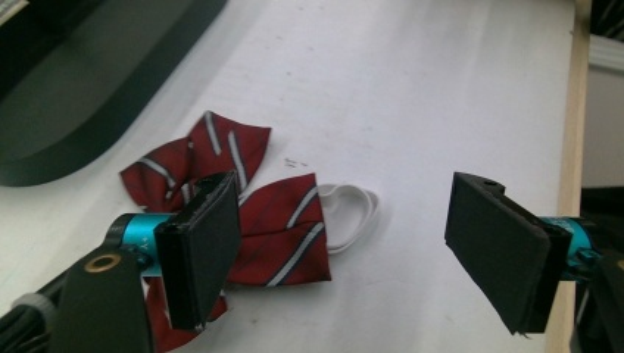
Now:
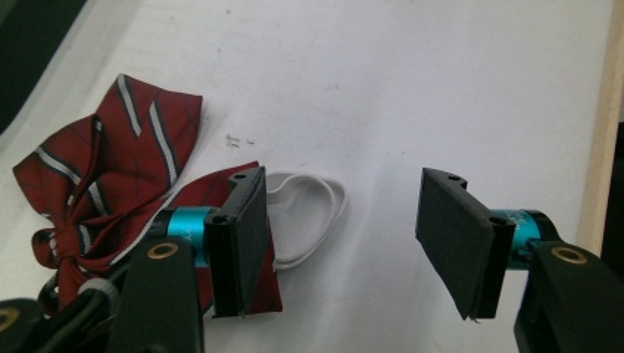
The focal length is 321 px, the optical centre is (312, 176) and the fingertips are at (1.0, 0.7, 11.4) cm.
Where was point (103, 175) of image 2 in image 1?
[191, 180]
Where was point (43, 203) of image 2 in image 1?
[141, 199]
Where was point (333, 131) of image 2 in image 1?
[367, 159]
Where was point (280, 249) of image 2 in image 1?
[326, 241]
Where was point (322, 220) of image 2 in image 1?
[359, 222]
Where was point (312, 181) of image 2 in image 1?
[354, 191]
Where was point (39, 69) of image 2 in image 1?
[143, 105]
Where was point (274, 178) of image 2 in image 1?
[325, 187]
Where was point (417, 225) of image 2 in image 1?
[446, 231]
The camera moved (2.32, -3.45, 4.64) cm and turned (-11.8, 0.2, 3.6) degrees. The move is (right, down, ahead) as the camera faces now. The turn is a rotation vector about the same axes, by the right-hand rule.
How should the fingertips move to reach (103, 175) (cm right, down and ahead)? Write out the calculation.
Match in image 1: (191, 180)
Lens distortion: small
With the camera's turn undone = (191, 180) rotated by (11.8, -0.2, -3.6) degrees = (186, 121)
Parallax in x = 186 - 103 = 83 px
Pixels from centre = 186 - 312 = -126 px
Depth = (focal length * move right - pixels from centre * move ahead) / parallax = (321 * 2.32 - (-126) * 4.64) / 83 = (744.72 - (-584.64)) / 83 = 1329.36 / 83 = 16.0 cm
Right of the camera = (x - centre x) * depth / focal length = (103 - 312) * 16.0 / 321 = -10.4 cm
Down from the camera = (y - centre y) * depth / focal length = (175 - 176) * 16.0 / 321 = 0.0 cm
From the fingertips = (right, down, depth) - fingertips = (-10.4, 0.0, 16.0) - (1.0, 0.7, 11.4) = (-11.4, -0.7, 4.6) cm
Between the fingers? no
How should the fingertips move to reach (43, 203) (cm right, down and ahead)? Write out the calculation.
Match in image 1: (141, 199)
Lens distortion: small
With the camera's turn undone = (141, 199) rotated by (11.8, -0.2, -3.6) degrees = (139, 143)
Parallax in x = 139 - 43 = 96 px
Pixels from centre = 139 - 312 = -173 px
Depth = (focal length * move right - pixels from centre * move ahead) / parallax = (321 * 2.32 - (-173) * 4.64) / 96 = (744.72 - (-802.72)) / 96 = 1547.44 / 96 = 16.1 cm
Right of the camera: about -13.7 cm
Down from the camera: about 1.4 cm
From the fingertips = (right, down, depth) - fingertips = (-13.7, 1.4, 16.1) - (1.0, 0.7, 11.4) = (-14.7, 0.7, 4.7) cm
Between the fingers? no
